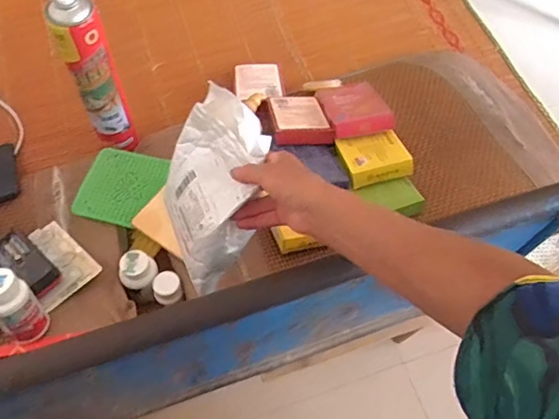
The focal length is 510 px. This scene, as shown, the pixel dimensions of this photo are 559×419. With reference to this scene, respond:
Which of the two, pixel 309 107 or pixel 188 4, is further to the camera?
pixel 188 4

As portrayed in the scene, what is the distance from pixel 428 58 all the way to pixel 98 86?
631 millimetres

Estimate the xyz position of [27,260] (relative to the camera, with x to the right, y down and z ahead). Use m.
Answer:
(-0.340, 0.069, 0.682)

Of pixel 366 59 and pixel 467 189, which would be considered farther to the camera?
pixel 366 59

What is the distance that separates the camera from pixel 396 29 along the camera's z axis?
1053mm

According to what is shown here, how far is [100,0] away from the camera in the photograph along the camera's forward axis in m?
1.051

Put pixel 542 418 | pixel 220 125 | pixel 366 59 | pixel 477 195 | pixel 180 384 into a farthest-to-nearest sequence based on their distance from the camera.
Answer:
pixel 366 59
pixel 477 195
pixel 180 384
pixel 220 125
pixel 542 418

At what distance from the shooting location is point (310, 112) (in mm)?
844

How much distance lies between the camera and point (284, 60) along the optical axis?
101.4 centimetres

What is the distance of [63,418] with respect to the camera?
61.5 centimetres

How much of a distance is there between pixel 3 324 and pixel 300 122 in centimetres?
50.4

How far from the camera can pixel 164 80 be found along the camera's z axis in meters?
0.973

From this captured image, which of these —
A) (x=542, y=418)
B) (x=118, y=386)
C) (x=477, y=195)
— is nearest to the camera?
(x=542, y=418)

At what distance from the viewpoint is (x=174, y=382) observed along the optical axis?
0.682m

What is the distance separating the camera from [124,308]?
69.6 cm

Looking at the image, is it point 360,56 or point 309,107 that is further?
point 360,56

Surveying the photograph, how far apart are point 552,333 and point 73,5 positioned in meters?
0.637

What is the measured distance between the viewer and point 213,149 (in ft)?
1.846

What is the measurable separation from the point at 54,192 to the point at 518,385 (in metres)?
0.702

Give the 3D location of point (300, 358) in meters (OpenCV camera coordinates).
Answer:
(0.033, 0.230, 0.789)

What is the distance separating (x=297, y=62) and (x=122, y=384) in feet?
2.257

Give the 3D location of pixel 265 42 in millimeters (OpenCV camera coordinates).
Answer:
(-29, -338, 1036)

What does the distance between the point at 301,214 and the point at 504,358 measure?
221mm
